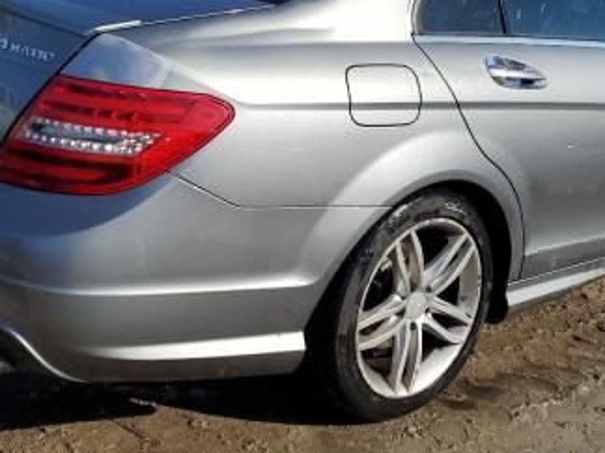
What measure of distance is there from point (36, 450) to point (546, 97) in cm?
184

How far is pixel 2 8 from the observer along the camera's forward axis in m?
2.60

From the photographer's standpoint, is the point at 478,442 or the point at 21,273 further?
the point at 478,442

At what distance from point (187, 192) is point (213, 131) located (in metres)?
0.16

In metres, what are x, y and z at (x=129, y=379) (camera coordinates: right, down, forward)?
(-0.43, 0.38, 2.59)

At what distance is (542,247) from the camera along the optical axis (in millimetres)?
3342

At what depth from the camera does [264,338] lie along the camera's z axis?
8.83ft

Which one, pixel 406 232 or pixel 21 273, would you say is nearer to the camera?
pixel 21 273

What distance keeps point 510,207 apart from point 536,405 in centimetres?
68

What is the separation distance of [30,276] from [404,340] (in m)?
1.17

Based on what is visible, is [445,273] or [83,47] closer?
[83,47]

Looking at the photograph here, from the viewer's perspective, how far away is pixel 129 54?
2391mm

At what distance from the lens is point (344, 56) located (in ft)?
8.78

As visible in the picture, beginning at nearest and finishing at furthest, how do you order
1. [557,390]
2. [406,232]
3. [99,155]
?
1. [99,155]
2. [406,232]
3. [557,390]

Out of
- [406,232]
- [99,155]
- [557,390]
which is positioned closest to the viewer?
[99,155]

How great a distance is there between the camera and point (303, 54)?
8.54 ft

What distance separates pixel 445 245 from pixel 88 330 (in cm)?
116

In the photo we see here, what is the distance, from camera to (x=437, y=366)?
10.5 feet

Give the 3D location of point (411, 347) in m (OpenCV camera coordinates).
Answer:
(0.33, 0.37, 3.10)

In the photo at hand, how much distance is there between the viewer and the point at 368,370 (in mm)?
3010

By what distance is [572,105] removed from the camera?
3.25 metres

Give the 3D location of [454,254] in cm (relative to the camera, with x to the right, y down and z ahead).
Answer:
(47, 9, 311)

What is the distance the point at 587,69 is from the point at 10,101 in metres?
1.88
